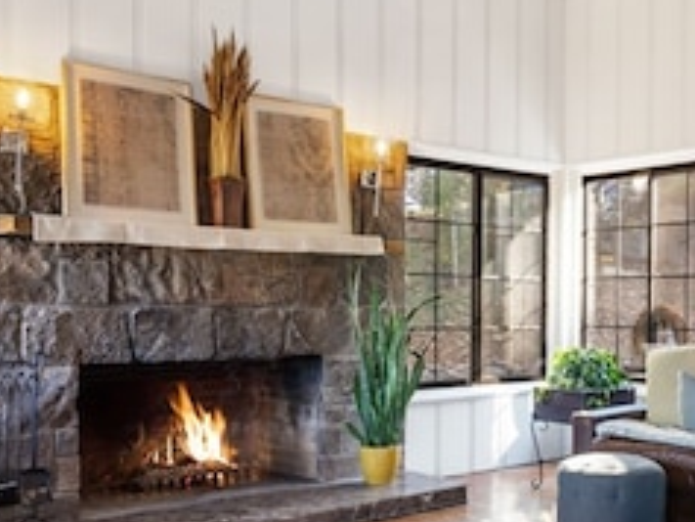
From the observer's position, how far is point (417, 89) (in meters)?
6.17

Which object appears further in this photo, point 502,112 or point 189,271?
point 502,112

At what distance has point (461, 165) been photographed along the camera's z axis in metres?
6.42

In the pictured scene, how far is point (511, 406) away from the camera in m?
6.47

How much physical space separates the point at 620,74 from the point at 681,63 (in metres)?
0.54

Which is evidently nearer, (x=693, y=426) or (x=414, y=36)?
(x=693, y=426)

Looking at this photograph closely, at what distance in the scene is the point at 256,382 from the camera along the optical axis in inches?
237

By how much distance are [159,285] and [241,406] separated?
44.8 inches

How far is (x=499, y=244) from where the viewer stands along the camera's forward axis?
661 centimetres

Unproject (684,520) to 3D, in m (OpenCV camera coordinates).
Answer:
(1.72, 1.34, 4.38)

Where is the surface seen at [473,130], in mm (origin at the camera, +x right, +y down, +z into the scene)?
(895, -903, 6400)

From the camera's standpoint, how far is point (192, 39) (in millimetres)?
5460

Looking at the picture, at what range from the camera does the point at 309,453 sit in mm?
5733

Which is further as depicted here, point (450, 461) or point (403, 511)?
point (450, 461)

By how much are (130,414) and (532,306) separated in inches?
112

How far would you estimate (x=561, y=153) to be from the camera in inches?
268

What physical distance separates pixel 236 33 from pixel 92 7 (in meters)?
0.75

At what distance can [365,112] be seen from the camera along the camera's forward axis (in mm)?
5976

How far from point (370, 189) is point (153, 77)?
1.36 m

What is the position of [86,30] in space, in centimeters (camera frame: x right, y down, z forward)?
(-126, -115, 521)

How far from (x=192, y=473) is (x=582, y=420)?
2.35 metres
